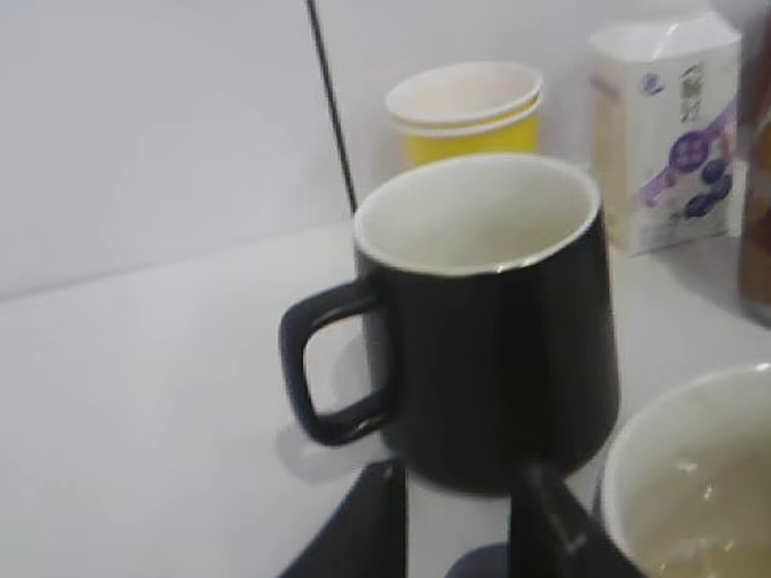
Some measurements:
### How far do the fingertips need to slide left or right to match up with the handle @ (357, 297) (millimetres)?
left by 29 millimetres

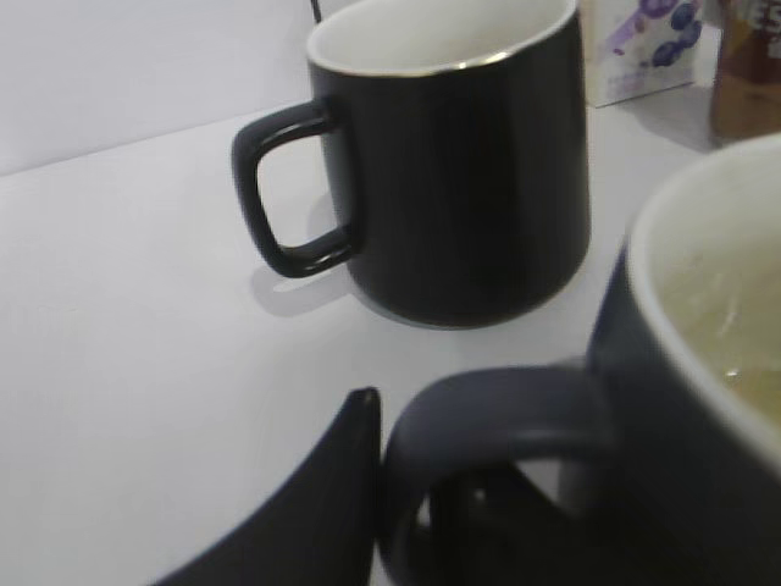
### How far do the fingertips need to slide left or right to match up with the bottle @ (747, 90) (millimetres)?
right by 132 millimetres

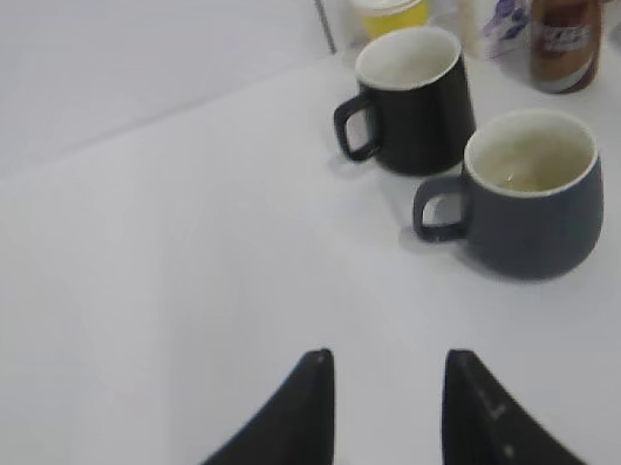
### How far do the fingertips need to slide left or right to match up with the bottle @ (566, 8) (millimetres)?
right by 146 millimetres

